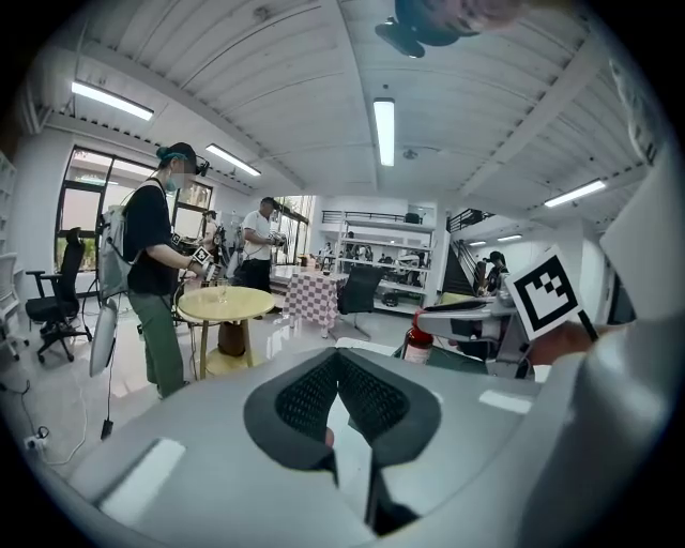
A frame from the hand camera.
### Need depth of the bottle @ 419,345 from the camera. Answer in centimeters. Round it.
20

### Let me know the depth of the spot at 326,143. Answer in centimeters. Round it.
226

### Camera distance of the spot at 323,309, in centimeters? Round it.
196

